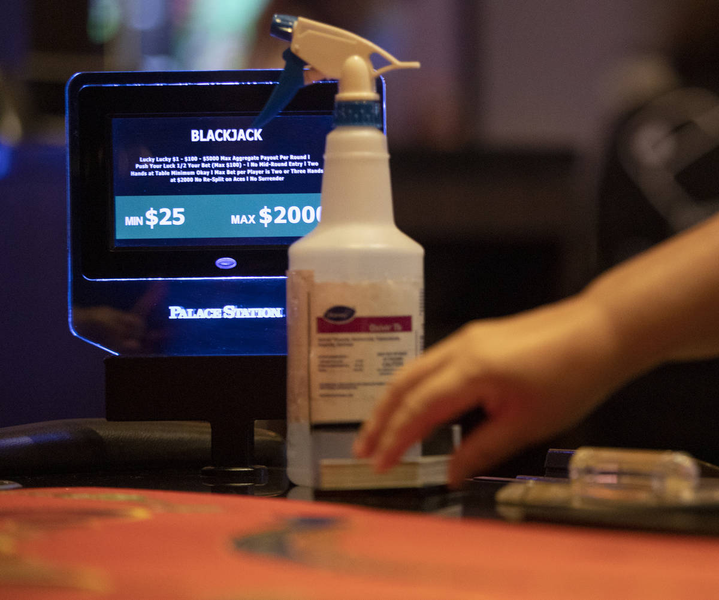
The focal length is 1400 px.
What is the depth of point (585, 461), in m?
0.792
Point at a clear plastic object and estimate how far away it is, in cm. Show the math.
Location: (633, 477)
Opposite edges: (569, 474), (698, 478)
Apparent size = √((698 − 569)² + (478 − 474)²) = 129 px
Real size ≈ 7.1 cm
Depth = focal length × real size / apparent size = 1400 × 7.1 / 129 = 77.1 cm
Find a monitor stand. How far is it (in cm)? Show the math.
Location: (202, 402)
Opposite edges: (105, 373), (284, 417)
Apparent size = √((284 − 105)² + (417 − 373)²) = 184 px
Real size ≈ 12.7 cm
Depth = focal length × real size / apparent size = 1400 × 12.7 / 184 = 96.6 cm
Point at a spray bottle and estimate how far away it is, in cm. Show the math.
Location: (344, 259)
Opposite edges: (340, 29), (347, 485)
Apparent size = √((347 − 340)² + (485 − 29)²) = 456 px
Real size ≈ 27.4 cm
Depth = focal length × real size / apparent size = 1400 × 27.4 / 456 = 84.1 cm
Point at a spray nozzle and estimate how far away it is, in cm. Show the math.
Location: (327, 64)
Opposite edges: (283, 56), (416, 67)
Apparent size = √((416 − 283)² + (67 − 56)²) = 133 px
Real size ≈ 8.6 cm
Depth = focal length × real size / apparent size = 1400 × 8.6 / 133 = 90.5 cm
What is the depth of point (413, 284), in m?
0.838
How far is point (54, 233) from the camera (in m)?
1.236
